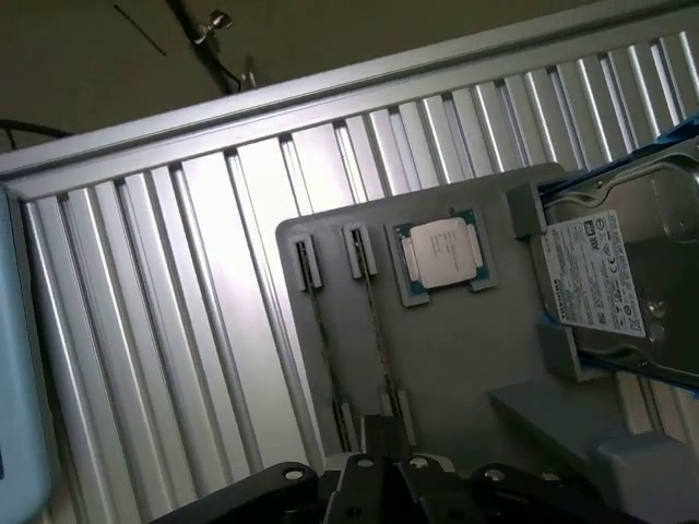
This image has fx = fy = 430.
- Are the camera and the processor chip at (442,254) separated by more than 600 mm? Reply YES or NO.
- NO
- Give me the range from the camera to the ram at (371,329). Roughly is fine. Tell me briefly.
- Close to 291 mm.
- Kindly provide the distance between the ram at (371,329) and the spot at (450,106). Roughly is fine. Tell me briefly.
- Roughly 171 mm in a straight line.
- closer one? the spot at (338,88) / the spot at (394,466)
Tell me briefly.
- the spot at (394,466)
